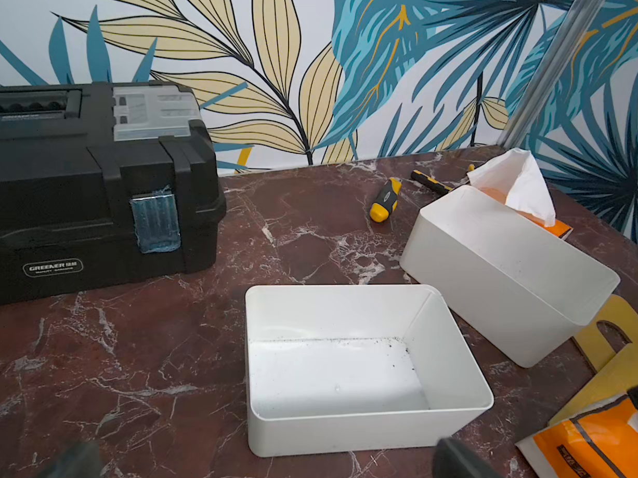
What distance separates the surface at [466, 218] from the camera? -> 0.590 m.
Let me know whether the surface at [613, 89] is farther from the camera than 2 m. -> Nope.
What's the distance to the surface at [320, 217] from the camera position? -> 0.609 m.
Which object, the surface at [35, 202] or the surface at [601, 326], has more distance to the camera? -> The surface at [601, 326].
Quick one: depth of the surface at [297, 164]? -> 0.744 m.
